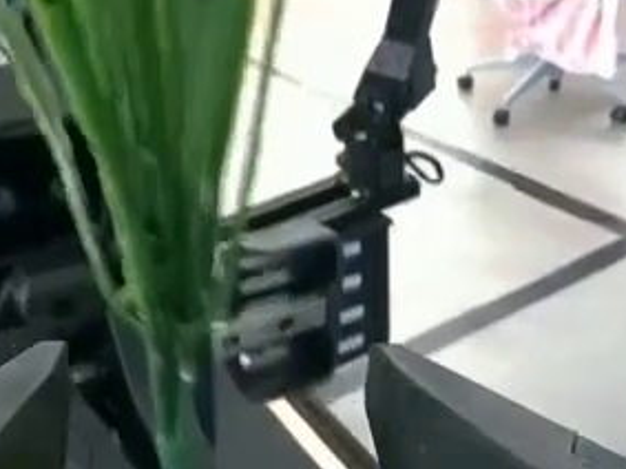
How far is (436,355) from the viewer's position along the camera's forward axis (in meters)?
1.858

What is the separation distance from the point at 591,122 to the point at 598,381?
4.777ft

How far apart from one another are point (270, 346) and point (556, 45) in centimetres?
278.8

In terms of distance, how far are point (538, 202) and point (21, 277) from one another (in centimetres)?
242.5

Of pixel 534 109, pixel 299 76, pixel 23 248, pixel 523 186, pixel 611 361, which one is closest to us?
pixel 23 248

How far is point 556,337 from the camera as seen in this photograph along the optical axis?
1907 mm

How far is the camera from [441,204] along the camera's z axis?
8.254 ft

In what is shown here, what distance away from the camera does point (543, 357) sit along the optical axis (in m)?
1.844

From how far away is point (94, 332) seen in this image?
19.3 cm

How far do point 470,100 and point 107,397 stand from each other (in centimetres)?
317.6

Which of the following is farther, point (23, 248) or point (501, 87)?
point (501, 87)

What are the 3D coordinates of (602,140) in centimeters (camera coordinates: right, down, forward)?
(100.3, -33.2, 282.7)

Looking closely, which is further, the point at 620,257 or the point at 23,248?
the point at 620,257

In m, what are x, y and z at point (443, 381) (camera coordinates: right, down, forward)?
(0.016, 0.019, 0.095)

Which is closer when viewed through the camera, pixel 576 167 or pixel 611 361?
pixel 611 361

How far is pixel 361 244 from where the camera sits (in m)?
0.810

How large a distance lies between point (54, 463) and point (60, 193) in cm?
11.1

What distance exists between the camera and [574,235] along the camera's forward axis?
2304mm

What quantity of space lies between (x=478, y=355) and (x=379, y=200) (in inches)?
44.86

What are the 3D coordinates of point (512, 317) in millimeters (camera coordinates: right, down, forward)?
(495, 216, 1982)

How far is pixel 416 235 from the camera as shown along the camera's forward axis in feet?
7.730

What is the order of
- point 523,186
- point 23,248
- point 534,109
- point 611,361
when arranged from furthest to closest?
1. point 534,109
2. point 523,186
3. point 611,361
4. point 23,248

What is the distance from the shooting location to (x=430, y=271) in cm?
218.1
